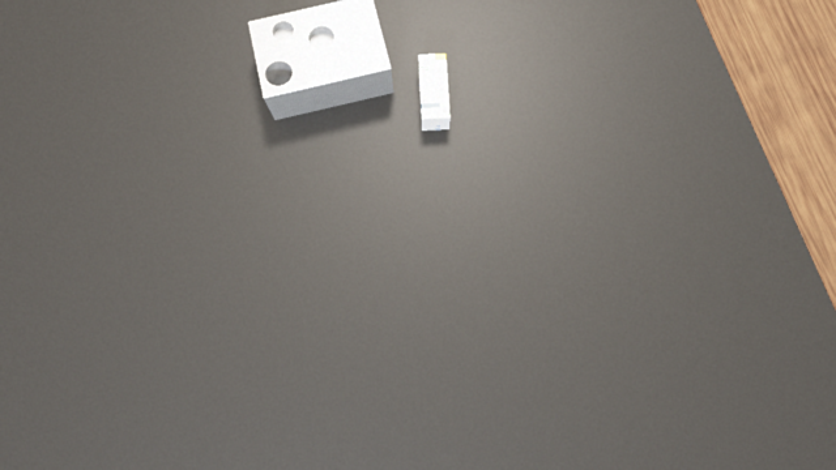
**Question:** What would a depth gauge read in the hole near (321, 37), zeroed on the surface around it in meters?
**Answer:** 0.01

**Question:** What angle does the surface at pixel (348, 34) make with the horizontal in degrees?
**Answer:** 0

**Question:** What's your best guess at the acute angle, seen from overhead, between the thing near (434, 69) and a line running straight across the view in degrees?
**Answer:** 87

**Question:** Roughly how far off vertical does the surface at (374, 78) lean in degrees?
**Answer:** 1

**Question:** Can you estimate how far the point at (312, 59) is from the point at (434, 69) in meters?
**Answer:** 0.12

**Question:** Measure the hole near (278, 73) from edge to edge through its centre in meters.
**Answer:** 0.03

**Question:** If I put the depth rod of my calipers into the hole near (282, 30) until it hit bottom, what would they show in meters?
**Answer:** 0.01

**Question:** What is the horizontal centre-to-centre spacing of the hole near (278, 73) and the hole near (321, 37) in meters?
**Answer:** 0.06

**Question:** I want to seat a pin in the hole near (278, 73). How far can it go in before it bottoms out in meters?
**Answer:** 0.03

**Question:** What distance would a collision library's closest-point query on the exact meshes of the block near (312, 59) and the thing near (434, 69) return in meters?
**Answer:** 0.03

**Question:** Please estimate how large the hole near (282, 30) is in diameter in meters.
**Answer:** 0.02

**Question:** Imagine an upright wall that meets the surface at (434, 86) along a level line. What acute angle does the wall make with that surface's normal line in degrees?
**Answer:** 0

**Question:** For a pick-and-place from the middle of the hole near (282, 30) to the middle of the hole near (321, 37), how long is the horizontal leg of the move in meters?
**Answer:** 0.04

